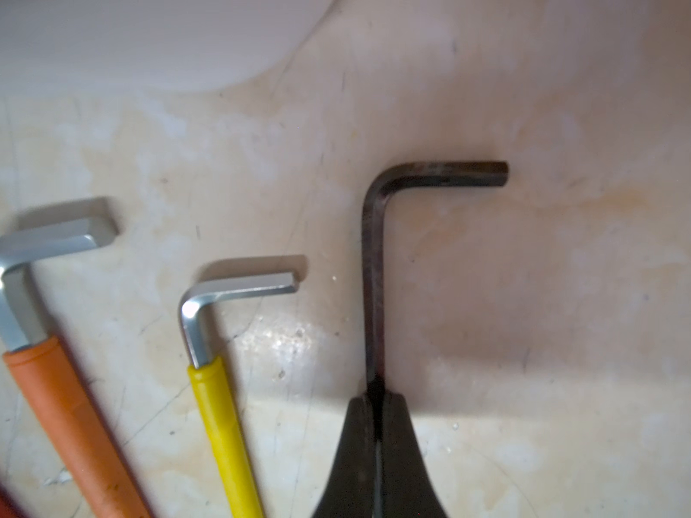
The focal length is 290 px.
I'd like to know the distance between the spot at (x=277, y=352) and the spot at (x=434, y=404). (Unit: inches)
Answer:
Around 2.1 in.
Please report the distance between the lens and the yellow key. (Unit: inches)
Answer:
About 3.9 in.
